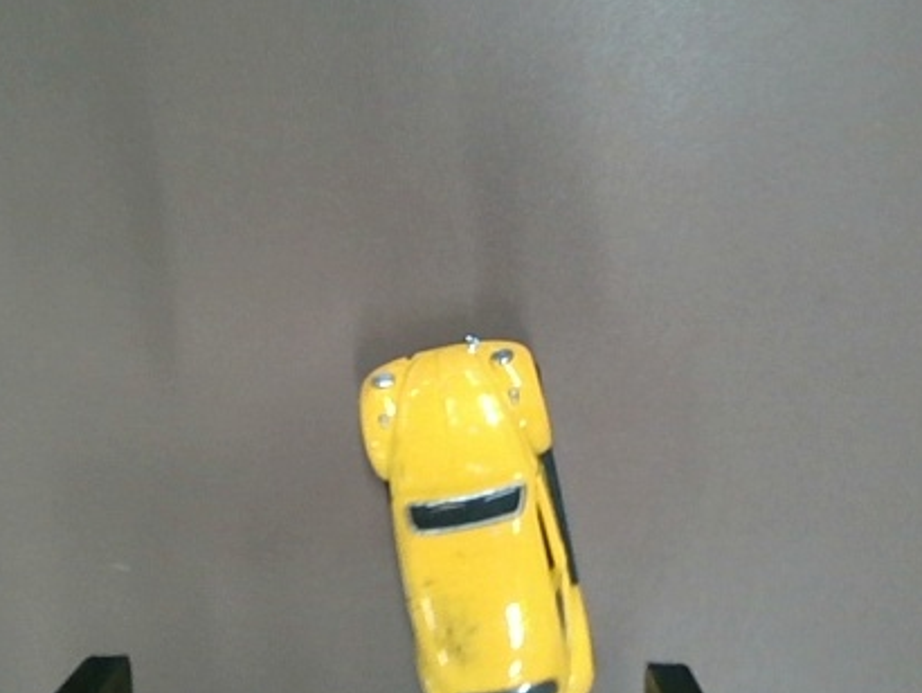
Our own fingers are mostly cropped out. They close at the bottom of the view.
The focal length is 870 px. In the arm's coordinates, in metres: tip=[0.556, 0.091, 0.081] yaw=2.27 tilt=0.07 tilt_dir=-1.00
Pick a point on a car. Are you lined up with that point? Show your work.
Car: pixel (480, 532)
Spot straight below the gripper: (421, 590)
Offset right in the image ≈ 0.014 m
Offset up in the image ≈ 0.014 m
Image right, in the arm's axes = (cos(yaw), sin(yaw)) = (cos(2.27), sin(2.27)) = (-0.644, 0.765)
Image up, in the arm's axes = (-sin(yaw), cos(yaw)) = (-0.765, -0.644)
Move = offset right × image right + offset up × image up = 0.014 × (-0.644, 0.765) + 0.014 × (-0.765, -0.644) = (-0.020, 0.002) m
Goal = tip + move = (0.556, 0.091) + (-0.020, 0.002) = (0.536, 0.093) m
Distance to move = √((-0.020)² + 0.002²) = 0.02010 m
Lined up (within 0.02 m)? 0.02010 ≥ 0.02, so no
